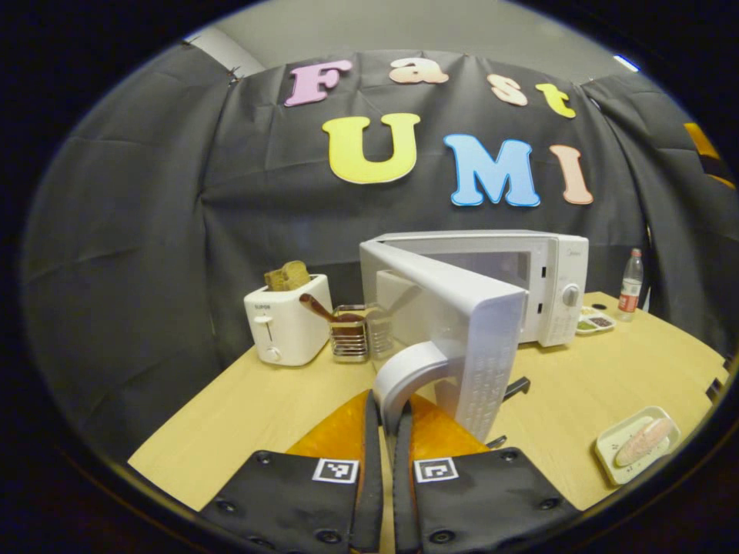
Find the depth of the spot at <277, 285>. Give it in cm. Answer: about 53.0 cm
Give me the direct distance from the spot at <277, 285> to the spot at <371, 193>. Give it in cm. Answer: about 47.4 cm
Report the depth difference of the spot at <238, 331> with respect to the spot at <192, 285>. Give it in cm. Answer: about 17.1 cm
